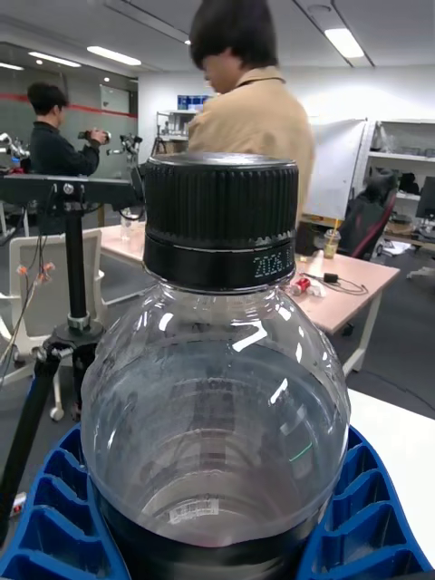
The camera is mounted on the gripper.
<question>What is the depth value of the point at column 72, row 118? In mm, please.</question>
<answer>Close to 6401 mm.</answer>
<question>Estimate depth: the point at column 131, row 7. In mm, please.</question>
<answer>4358 mm from the camera.</answer>
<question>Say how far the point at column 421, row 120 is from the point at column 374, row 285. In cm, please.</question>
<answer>They're about 508.6 cm apart.</answer>
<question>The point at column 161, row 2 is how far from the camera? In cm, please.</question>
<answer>Depth: 413.9 cm.</answer>
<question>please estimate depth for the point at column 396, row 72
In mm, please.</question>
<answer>The point at column 396, row 72 sits about 5597 mm away.</answer>
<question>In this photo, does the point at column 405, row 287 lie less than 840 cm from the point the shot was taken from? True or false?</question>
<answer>true</answer>
